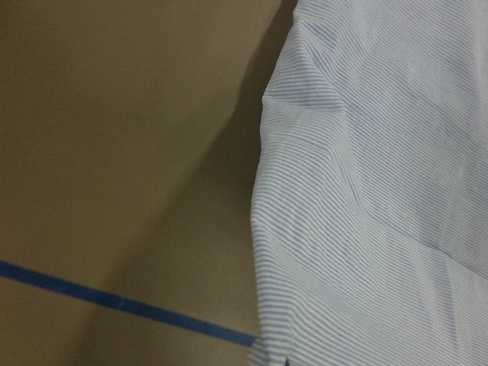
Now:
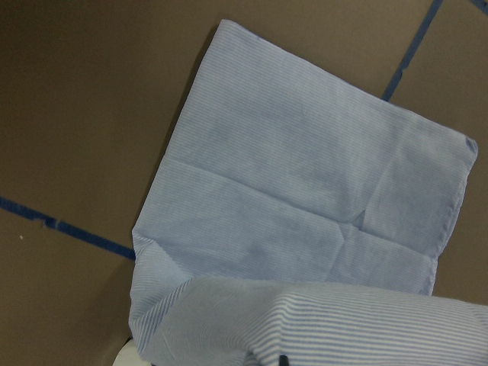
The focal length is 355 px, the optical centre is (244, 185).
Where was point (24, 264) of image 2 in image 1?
out of view
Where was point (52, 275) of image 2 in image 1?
out of view
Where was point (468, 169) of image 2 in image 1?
out of view
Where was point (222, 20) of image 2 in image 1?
out of view
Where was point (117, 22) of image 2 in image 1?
out of view
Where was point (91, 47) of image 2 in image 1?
out of view
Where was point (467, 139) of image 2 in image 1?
out of view
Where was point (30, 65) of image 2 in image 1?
out of view
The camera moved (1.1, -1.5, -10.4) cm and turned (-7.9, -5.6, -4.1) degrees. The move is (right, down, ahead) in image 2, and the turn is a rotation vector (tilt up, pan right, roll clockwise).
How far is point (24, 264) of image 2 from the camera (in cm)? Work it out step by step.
Match in image 1: out of view, so can't triangulate
Estimated depth ≈ 33.0 cm
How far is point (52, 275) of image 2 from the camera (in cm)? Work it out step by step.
Match in image 1: out of view, so can't triangulate
Estimated depth ≈ 33.7 cm
